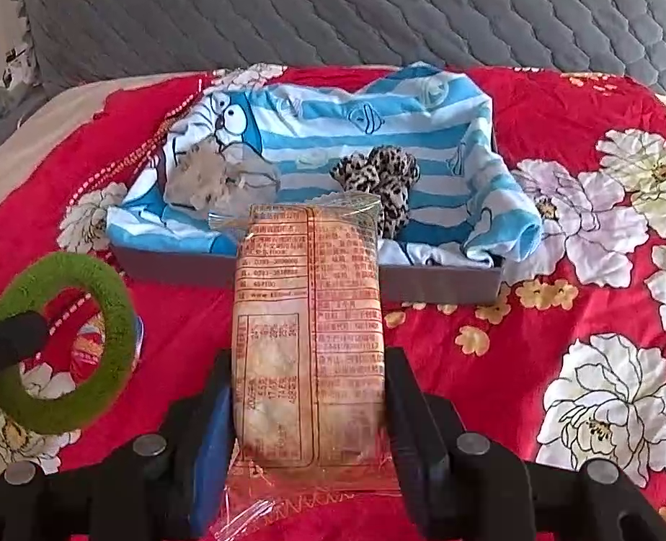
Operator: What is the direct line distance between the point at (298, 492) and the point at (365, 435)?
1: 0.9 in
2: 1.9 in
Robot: 1
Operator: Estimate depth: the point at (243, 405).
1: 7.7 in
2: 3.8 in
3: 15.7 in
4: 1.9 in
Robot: 2
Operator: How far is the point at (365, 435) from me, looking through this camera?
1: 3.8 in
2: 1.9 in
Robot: 1
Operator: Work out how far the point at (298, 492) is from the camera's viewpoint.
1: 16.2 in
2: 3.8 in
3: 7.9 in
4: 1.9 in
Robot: 2
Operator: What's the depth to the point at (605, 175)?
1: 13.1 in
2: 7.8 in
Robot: 1
